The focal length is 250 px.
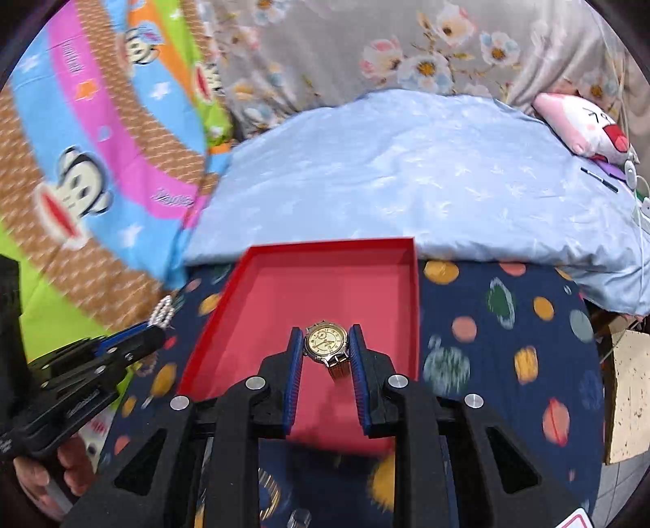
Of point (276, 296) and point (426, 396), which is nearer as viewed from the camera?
point (426, 396)

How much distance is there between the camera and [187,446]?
0.051 meters

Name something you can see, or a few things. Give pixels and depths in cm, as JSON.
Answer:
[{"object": "pale blue quilt", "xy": [406, 171], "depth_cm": 44.3}, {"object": "navy planet-print cloth", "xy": [507, 325], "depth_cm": 23.6}, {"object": "gold watch", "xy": [326, 343], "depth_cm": 12.1}]

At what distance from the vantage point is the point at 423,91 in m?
0.746

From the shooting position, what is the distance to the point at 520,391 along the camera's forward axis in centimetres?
18.1

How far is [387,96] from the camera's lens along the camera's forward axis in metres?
0.774

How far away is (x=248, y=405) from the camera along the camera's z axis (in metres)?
0.067

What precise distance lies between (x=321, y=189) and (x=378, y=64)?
2.300 ft

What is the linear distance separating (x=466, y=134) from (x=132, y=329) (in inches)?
31.57

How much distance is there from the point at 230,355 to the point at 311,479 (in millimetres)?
187

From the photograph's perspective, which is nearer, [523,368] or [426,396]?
[426,396]

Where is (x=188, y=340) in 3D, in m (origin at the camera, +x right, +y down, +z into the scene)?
(-0.211, 0.103, 0.336)

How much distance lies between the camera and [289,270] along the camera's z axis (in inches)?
14.81

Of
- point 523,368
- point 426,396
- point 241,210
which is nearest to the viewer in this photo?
point 426,396

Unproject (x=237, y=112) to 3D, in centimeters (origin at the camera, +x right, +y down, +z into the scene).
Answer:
(-36.6, -66.2, 83.6)

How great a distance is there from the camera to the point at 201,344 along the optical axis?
0.266 m

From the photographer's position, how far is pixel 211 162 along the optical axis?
641mm

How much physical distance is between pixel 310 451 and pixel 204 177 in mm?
650
